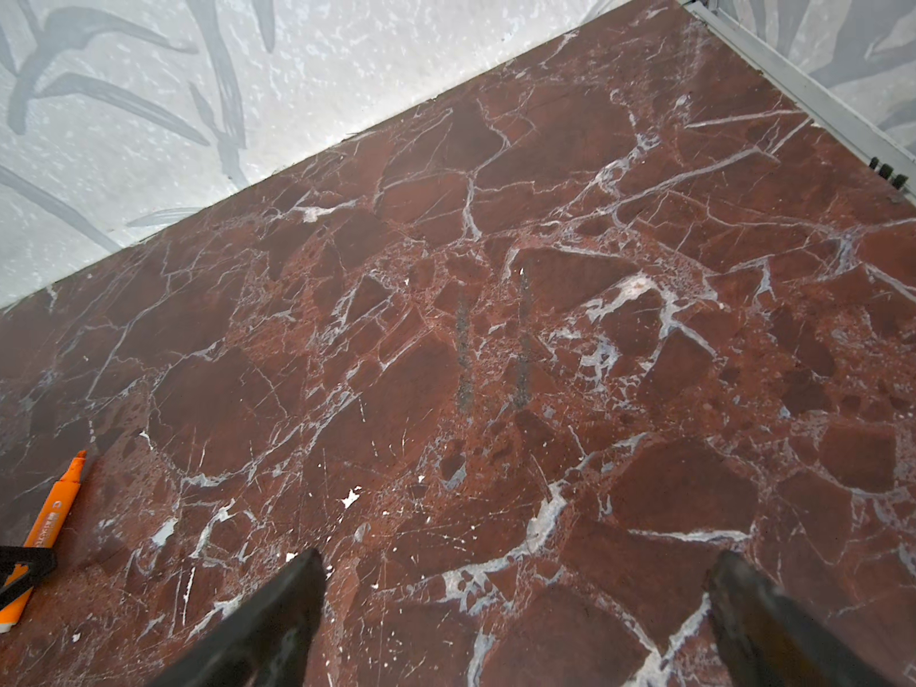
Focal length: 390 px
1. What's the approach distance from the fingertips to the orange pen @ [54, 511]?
~16.5 cm.
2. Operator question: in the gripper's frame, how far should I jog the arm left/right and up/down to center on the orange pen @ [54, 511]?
36.7 cm to the left, then 16.4 cm down.
